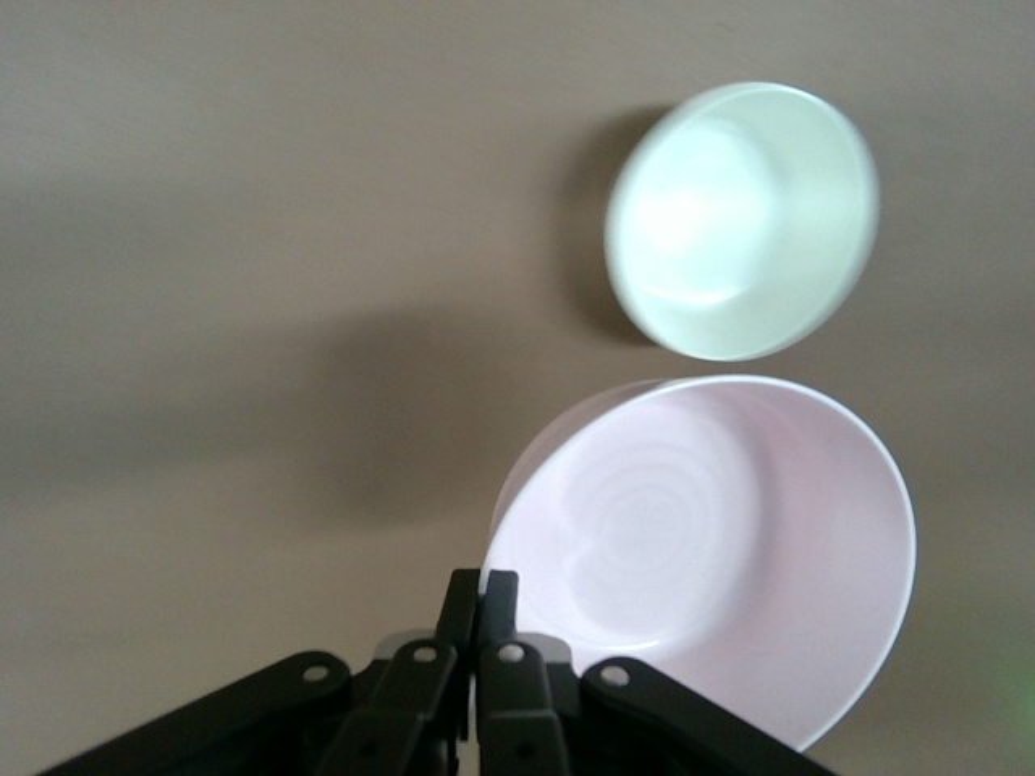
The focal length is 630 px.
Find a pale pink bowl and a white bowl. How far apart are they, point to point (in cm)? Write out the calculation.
Pale pink bowl: pixel (718, 544), depth ≈ 19.8 cm
White bowl: pixel (743, 219), depth ≈ 29.1 cm
Offset across the image ≈ 13.5 cm
Depth offset = 29.1 - 19.8 = 9.3 cm
Distance = √(offset across the image² + depth offset²) = √(13.5² + 9.3²) = 16.4 cm
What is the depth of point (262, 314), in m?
0.29
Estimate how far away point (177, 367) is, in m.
0.30
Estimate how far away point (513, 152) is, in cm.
28.1
